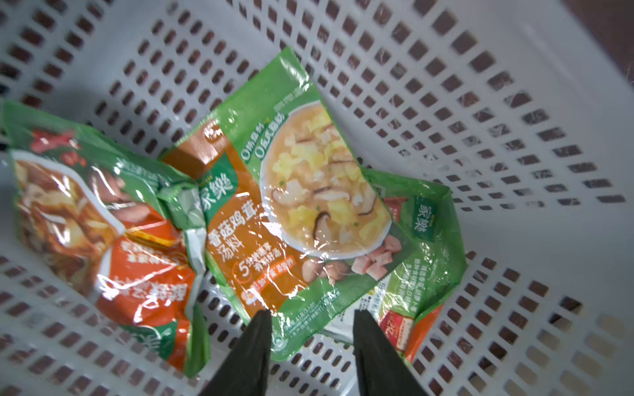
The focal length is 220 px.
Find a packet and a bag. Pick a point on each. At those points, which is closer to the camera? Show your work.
Packet: at (111, 220), depth ≈ 13.5 cm
Bag: at (414, 289), depth ≈ 16.8 cm
Comparison: 13.5 < 16.8
Answer: packet
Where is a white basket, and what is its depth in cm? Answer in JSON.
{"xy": [531, 332], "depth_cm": 12.4}
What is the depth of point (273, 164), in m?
0.146
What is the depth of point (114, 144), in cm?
13.0
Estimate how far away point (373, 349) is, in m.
0.072
